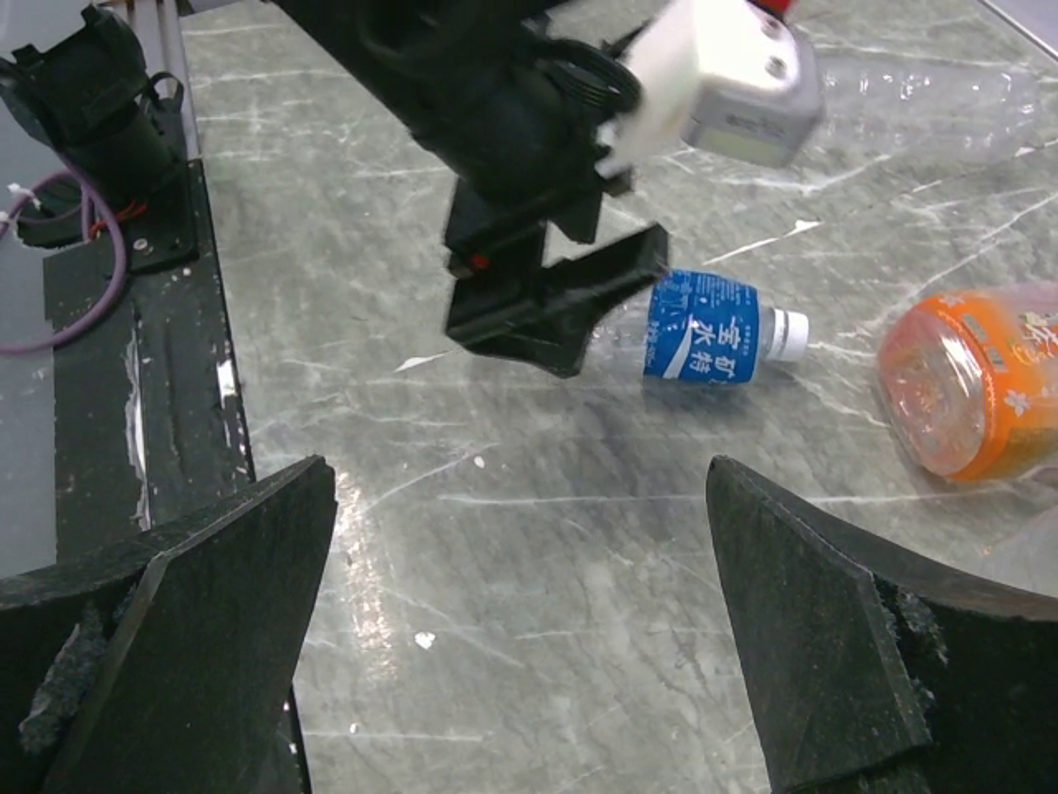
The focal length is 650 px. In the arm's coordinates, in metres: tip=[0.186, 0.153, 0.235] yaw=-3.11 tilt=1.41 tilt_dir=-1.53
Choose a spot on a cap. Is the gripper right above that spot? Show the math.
Cap: pixel (789, 334)
Going straight down, the gripper lands at: (554, 646)
Offset right in the image ≈ 0.141 m
Offset up in the image ≈ 0.167 m
Image right, in the arm's axes = (cos(yaw), sin(yaw)) = (cos(-3.11), sin(-3.11)) = (-1.000, -0.032)
Image up, in the arm's axes = (-sin(yaw), cos(yaw)) = (0.032, -1.000)
Move = offset right * image right + offset up * image up = 0.141 * (-1.000, -0.032) + 0.167 * (0.032, -1.000) = (-0.136, -0.172) m
New position = tip + move = (0.186, 0.153) + (-0.136, -0.172) = (0.050, -0.019) m
Distance to move = sqrt((-0.136)^2 + (-0.172)^2) = 0.219 m
Lined up (within 0.02 m)? 0.219 >= 0.02, so no
